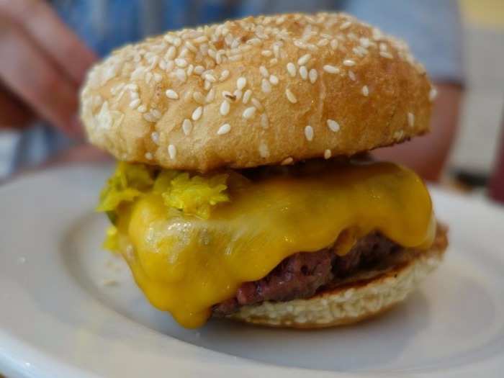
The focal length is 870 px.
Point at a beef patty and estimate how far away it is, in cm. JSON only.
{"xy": [316, 273], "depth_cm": 25.7}
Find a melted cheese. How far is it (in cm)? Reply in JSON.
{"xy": [266, 232], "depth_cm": 24.8}
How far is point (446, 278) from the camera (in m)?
0.31
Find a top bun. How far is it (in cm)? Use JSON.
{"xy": [256, 93], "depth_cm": 24.6}
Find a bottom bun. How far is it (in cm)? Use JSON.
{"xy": [348, 297], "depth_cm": 26.3}
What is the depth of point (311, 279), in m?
0.26
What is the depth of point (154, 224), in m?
0.25
